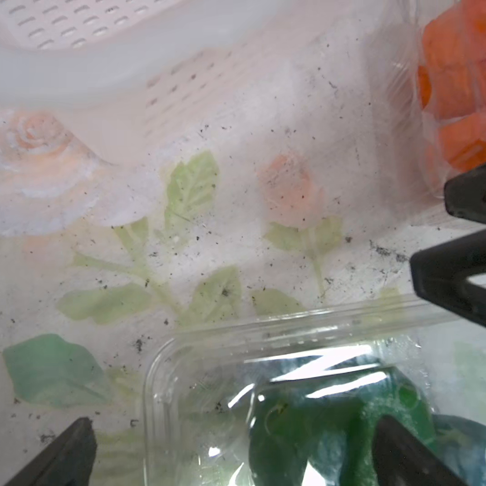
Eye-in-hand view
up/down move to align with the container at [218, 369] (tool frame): Down by 1.2 in.
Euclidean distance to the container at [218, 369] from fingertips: 2.5 in.
